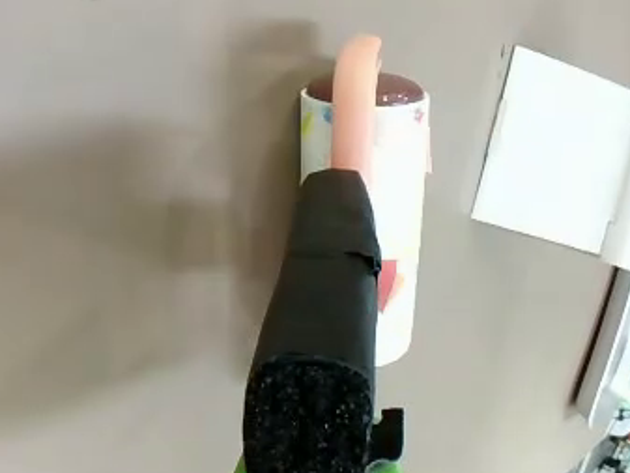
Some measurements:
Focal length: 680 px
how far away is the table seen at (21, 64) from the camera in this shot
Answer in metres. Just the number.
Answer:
0.157
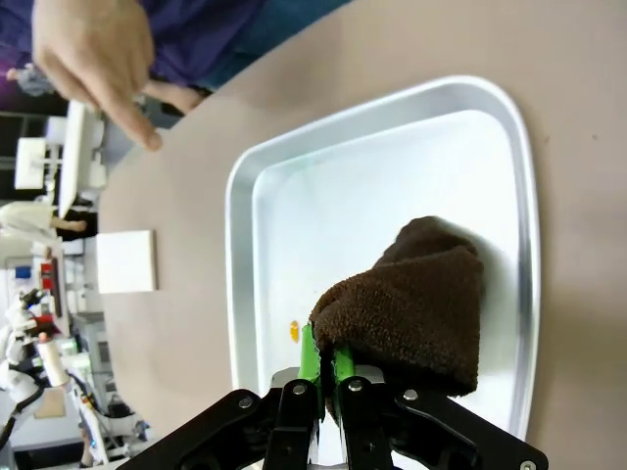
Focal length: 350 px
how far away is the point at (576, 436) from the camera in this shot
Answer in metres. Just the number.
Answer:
0.160
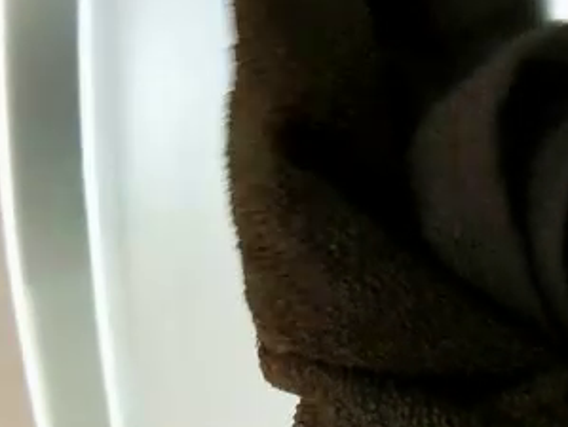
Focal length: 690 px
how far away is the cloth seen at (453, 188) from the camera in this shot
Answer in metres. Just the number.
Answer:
0.105
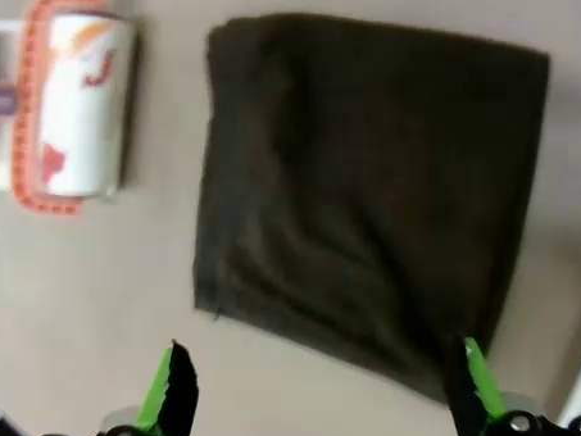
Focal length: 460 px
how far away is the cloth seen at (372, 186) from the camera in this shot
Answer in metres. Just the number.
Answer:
0.206
